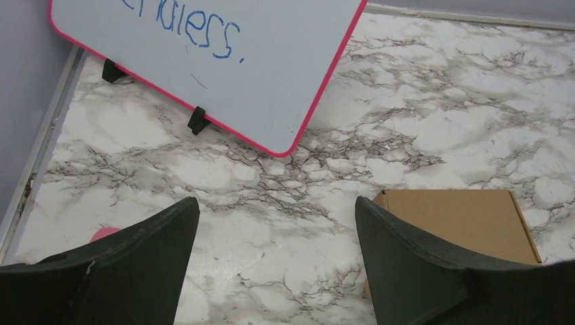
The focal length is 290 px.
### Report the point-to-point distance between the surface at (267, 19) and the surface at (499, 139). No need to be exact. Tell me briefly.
Around 0.41 meters.

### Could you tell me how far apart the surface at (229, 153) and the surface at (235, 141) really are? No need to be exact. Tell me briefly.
Approximately 0.02 meters.

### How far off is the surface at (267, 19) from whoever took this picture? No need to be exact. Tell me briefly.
Maybe 0.33 meters.

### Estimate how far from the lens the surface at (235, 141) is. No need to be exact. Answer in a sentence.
It's 0.41 meters away.

